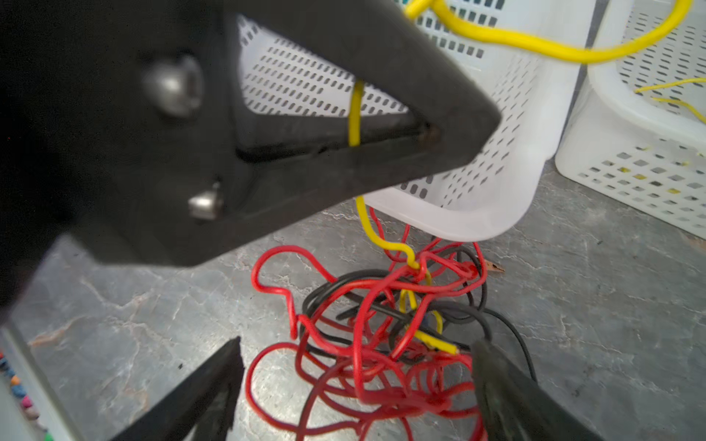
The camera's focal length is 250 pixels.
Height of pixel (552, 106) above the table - 0.11 meters
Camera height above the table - 0.22 meters
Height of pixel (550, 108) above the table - 0.11 meters
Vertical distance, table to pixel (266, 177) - 0.17 meters
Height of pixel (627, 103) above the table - 0.11 meters
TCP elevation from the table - 0.11 meters
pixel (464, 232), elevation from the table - 0.10 meters
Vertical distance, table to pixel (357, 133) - 0.17 meters
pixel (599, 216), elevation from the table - 0.00 meters
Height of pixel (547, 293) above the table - 0.00 meters
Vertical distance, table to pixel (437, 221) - 0.10 meters
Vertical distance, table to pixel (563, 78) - 0.11 meters
